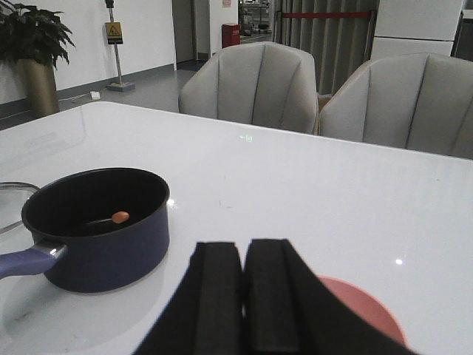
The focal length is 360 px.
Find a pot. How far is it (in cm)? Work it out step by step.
Position in the image: (86, 253)
Opposite edges: (29, 230), (167, 230)
Span in the image = 167 − 29 = 138 px
Real span ≈ 15.1 cm
Distance from the camera = focal length × real span / span in the image = 360 × 15.1 / 138 = 39.4 cm
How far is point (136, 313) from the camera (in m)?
0.396
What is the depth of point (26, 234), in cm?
53.1
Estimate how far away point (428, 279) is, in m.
0.450
